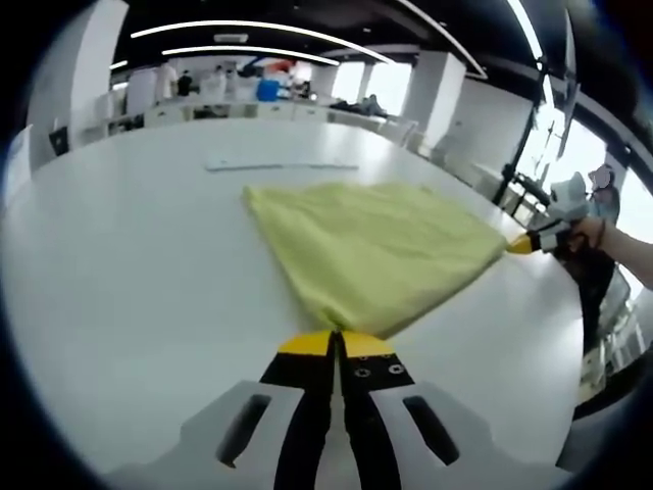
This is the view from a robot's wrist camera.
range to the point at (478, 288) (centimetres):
19.5
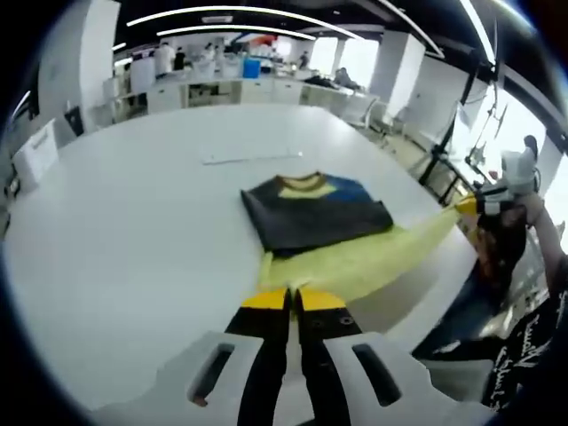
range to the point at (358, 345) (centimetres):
5.6
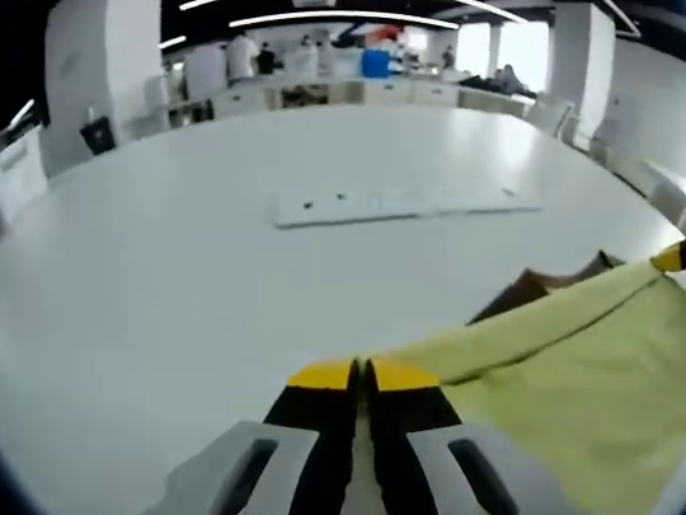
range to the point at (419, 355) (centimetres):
12.1
